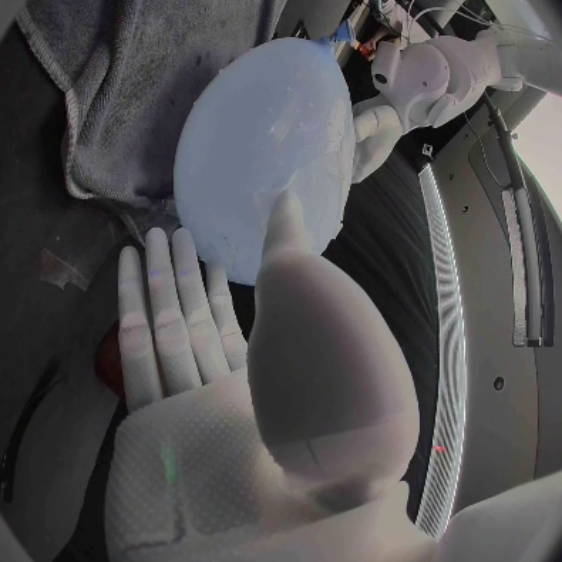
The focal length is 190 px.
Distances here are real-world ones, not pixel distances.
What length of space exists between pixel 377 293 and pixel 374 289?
0.03m

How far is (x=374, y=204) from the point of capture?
1.27 meters

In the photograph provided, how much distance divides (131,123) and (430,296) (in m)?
1.68

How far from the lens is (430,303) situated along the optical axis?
46.47 inches

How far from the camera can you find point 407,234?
1340mm

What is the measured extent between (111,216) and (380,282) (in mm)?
1153

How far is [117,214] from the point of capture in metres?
0.11

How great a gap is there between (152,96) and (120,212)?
72 millimetres

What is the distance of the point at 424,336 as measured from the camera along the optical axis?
3.432ft

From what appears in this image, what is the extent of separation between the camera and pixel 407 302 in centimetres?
107.1

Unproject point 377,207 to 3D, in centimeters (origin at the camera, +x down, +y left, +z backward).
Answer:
(-43.4, -71.8, -127.6)

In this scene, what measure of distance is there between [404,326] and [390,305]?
0.15m

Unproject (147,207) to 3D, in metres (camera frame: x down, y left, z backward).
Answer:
(-0.048, 0.108, -0.127)

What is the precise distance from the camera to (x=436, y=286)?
1291 millimetres

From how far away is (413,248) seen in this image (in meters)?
1.31

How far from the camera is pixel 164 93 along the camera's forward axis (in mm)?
98

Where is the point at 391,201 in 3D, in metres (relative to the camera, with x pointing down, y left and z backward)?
(-0.530, -0.936, -1.406)
